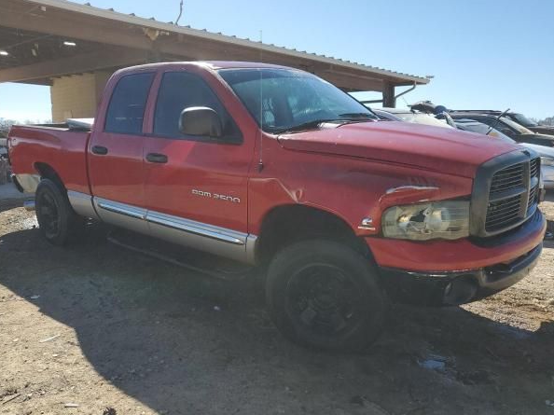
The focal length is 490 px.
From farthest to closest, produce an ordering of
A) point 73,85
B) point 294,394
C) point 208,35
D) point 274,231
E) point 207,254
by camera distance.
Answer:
point 73,85 > point 208,35 > point 207,254 > point 274,231 > point 294,394

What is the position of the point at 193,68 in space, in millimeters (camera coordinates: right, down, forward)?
(-678, -1128, 3950)

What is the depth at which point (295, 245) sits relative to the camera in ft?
10.6

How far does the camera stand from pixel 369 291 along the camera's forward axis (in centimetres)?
293

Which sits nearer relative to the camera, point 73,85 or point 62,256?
point 62,256

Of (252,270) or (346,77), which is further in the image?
(346,77)

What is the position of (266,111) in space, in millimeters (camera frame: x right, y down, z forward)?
(-79, -713, 3609)

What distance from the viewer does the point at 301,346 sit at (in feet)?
10.8

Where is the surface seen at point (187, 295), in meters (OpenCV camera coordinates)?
(-0.79, 0.78, 4.31)

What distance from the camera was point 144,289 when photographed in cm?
444

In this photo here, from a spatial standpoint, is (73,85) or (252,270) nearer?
(252,270)

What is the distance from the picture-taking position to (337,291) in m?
3.10

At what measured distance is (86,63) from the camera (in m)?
18.5

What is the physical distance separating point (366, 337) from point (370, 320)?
0.13 metres

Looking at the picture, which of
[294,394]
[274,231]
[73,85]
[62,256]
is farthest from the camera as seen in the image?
[73,85]

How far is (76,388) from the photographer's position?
2888mm

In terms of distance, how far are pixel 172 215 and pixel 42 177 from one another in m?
2.60

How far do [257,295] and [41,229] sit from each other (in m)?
3.15

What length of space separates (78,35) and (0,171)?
4072mm

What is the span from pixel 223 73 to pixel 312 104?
0.75 metres

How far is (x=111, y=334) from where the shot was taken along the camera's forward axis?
357 cm

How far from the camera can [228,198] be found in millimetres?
3484

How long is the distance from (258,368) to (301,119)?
1.81m
